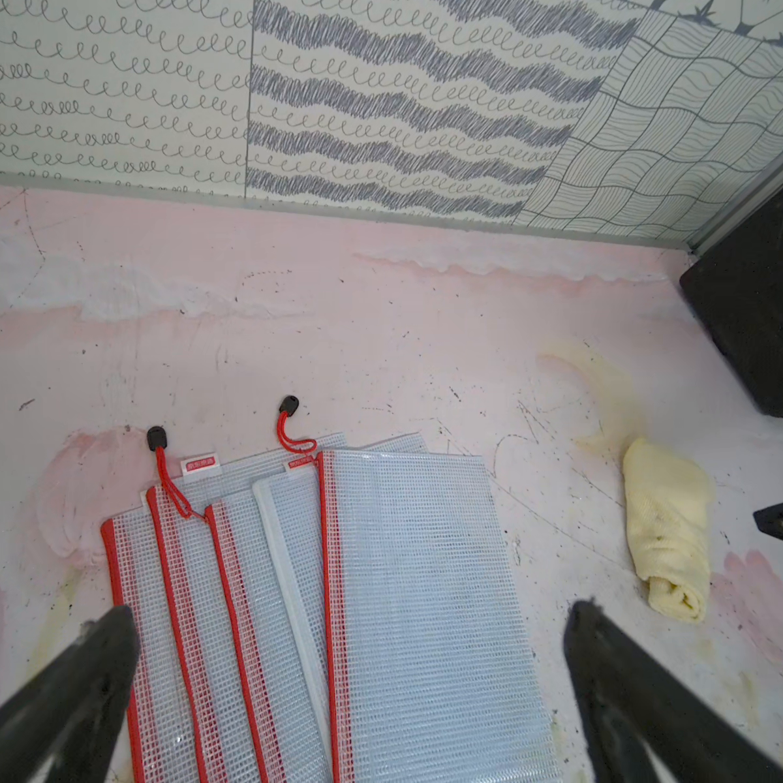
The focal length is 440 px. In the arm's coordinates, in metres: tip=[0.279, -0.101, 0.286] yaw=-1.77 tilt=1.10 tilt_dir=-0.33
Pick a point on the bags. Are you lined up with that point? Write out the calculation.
Bags: pixel (417, 596)
Spot straight below the gripper: (265, 689)
Error right in the image ≈ 0.118 m
Error up in the image ≈ 0.061 m
Image right, in the arm's axes = (cos(yaw), sin(yaw)) = (cos(-1.77), sin(-1.77)) = (-0.198, -0.980)
Image up, in the arm's axes = (-sin(yaw), cos(yaw)) = (0.980, -0.198)
Move = error right · image right + error up · image up = 0.118 · (-0.198, -0.980) + 0.061 · (0.980, -0.198) = (0.036, -0.128) m
New position = tip + move = (0.279, -0.101) + (0.036, -0.128) = (0.315, -0.229) m
Distance to move = √(0.036² + (-0.128)²) = 0.133 m
Lined up (within 0.02 m)? 0.133 ≥ 0.02, so no
